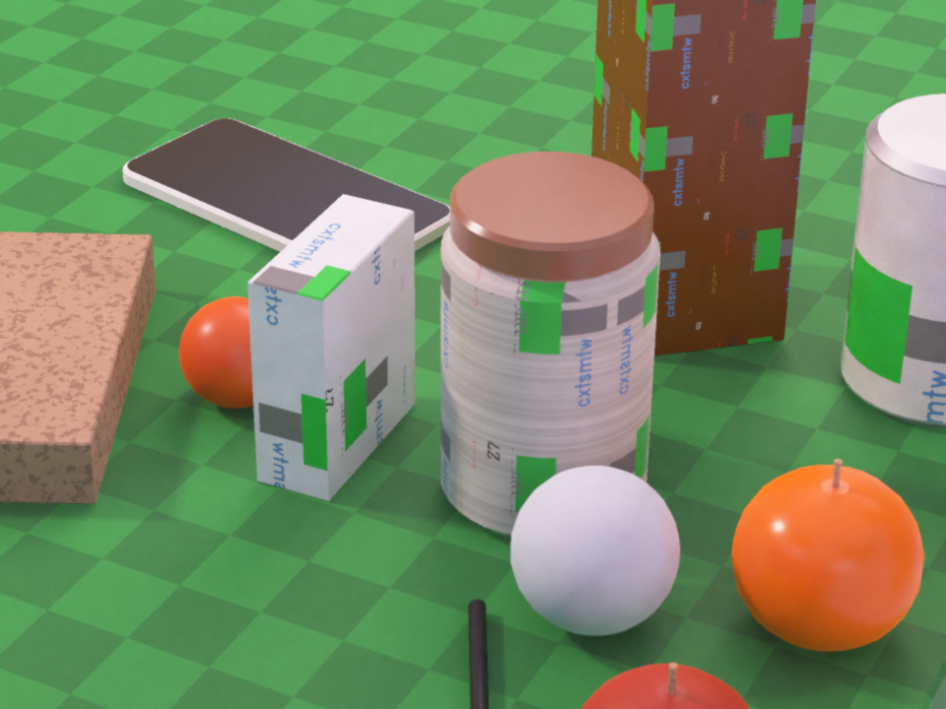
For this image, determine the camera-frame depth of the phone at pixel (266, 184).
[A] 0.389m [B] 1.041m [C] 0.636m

B

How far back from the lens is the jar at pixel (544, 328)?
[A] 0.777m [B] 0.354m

A

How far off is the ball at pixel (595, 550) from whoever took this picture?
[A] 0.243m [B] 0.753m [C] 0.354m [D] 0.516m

B

